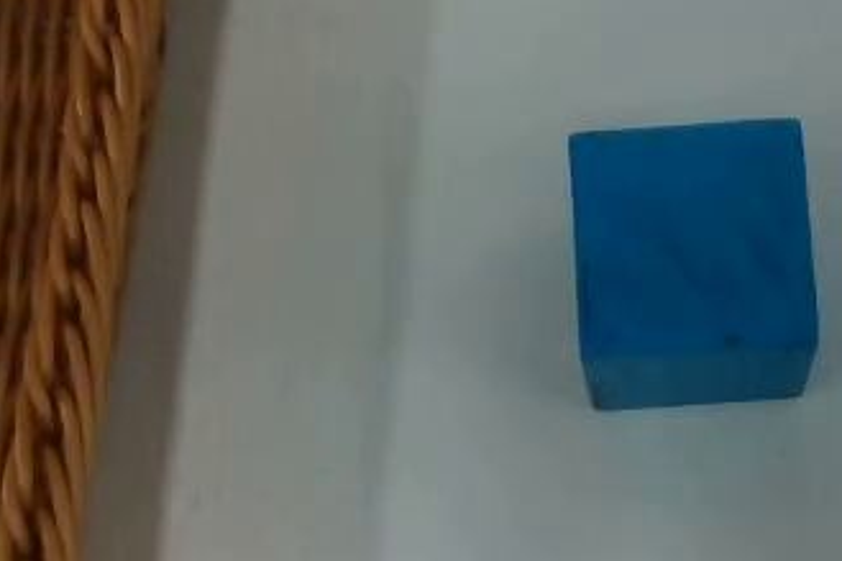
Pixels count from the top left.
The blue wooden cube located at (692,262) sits 32.0 centimeters from the camera.
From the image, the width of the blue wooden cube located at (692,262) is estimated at 4.8 centimeters.
